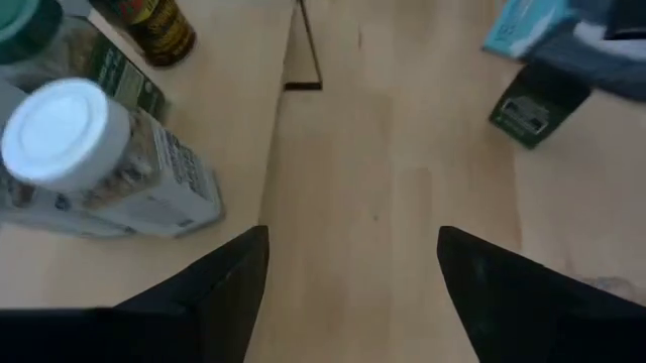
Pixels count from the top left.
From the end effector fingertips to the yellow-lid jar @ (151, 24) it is 22 centimetres.
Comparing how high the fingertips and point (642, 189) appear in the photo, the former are lower.
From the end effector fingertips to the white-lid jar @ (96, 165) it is 11 centimetres.
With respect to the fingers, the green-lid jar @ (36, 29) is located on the left.
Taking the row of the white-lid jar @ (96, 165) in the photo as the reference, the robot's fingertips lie below it.
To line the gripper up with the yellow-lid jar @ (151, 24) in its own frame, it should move 13 centimetres to the left and 8 centimetres up.
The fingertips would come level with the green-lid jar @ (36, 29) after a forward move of 7 centimetres.
